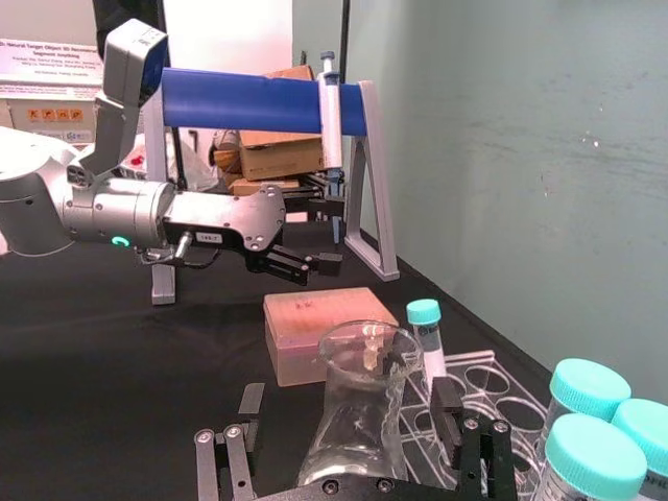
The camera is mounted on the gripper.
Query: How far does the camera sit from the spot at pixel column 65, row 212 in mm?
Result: 320 millimetres
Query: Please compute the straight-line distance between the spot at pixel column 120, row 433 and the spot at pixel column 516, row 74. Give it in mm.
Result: 955 millimetres
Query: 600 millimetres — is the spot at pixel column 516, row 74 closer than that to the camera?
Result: no
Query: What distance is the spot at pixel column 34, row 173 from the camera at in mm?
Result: 311 millimetres
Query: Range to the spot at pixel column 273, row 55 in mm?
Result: 2497 millimetres
